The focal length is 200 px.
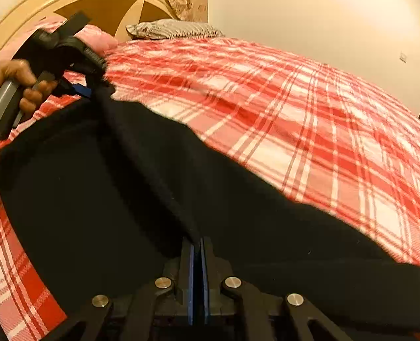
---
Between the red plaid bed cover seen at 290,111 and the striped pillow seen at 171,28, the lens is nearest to the red plaid bed cover.
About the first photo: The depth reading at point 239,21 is 151.5 centimetres.
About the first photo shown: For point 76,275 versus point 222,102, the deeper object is point 222,102.
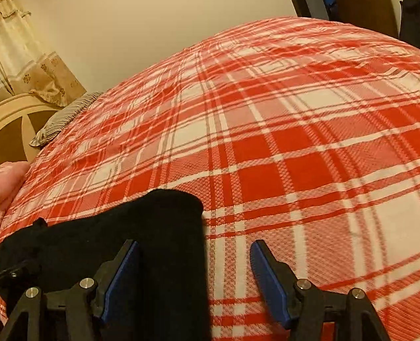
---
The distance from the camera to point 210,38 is 119.3 centimetres.
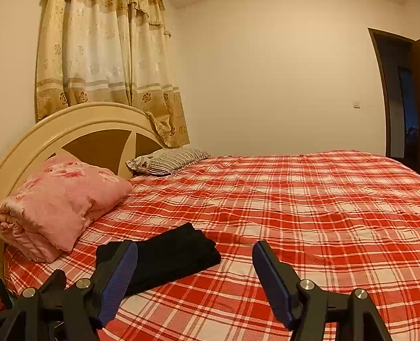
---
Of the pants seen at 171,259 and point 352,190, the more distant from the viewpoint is point 352,190.
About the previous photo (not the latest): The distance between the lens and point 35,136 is 102.4 centimetres.
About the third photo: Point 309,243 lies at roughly 43.7 centimetres from the camera.
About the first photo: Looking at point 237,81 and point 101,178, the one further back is point 237,81.
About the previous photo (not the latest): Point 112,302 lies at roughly 6.5 centimetres from the camera.
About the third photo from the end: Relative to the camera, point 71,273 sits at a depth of 11.1 centimetres.
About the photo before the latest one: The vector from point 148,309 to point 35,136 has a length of 153.6 centimetres.
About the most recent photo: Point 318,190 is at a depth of 73.4 centimetres.
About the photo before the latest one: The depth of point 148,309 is 10.3 centimetres.
